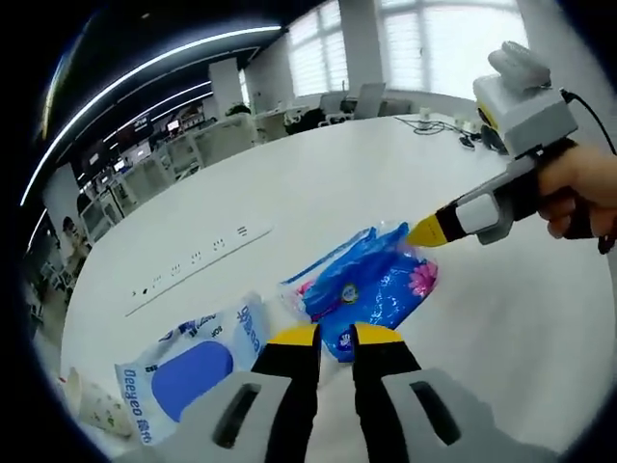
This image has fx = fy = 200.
Estimate how far from the lens the flush power strip at (198, 260) is.
Answer:
25.6cm
Report the depth value at the white table at (386, 174).
Answer:
39.2cm
Compared with the spot at (234, 340), is the spot at (375, 72) farther from the camera? True or false?
Answer:
true
